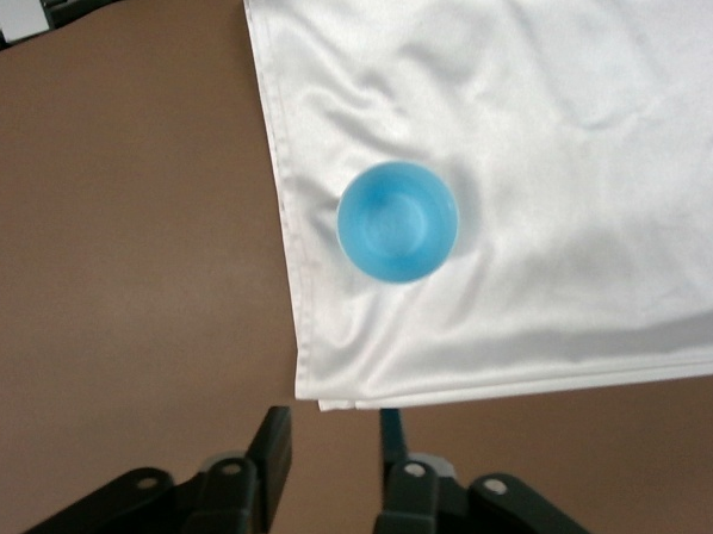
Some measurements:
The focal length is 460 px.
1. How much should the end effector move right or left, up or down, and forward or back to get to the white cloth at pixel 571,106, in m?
0.172 metres to the right, 0.173 metres up, 0.207 metres forward
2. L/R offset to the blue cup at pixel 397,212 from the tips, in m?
0.037 metres to the right
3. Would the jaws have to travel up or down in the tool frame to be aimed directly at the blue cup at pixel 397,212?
Up
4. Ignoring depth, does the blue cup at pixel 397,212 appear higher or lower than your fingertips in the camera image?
Higher
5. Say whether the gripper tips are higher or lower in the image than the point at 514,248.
Lower
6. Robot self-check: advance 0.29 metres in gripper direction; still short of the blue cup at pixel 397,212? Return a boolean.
False
